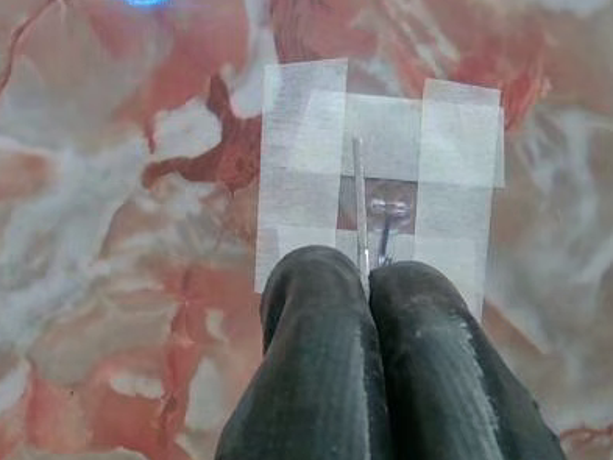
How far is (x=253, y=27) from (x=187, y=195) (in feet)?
0.238

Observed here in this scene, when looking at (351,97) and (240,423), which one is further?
(351,97)

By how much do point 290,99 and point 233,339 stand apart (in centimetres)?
10.5

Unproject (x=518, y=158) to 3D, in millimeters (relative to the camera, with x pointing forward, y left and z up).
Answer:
(269, -90, 31)

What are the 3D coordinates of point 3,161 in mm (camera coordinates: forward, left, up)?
(253, 121, 27)

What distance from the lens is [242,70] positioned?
0.835ft

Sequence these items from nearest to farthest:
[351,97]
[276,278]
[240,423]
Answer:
[240,423]
[276,278]
[351,97]

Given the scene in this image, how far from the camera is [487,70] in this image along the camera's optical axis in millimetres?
262

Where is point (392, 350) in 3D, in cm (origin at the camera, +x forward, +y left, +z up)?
(7.1, -1.0, -1.4)

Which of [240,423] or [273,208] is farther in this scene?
[273,208]

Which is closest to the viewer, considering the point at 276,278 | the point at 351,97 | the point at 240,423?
the point at 240,423

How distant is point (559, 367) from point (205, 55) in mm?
208

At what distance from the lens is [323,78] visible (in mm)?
257

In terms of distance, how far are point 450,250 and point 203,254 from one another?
106 mm

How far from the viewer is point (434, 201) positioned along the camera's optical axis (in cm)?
26.9

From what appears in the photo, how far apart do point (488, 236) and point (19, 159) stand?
19.8 centimetres

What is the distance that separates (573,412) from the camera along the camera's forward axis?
0.293m

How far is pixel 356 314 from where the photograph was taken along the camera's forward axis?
0.073 meters

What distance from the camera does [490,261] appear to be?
27.6cm

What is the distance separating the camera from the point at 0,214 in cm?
25.6

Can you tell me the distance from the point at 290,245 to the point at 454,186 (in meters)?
0.074

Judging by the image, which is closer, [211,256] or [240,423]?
[240,423]

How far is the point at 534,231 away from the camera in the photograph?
0.275 metres
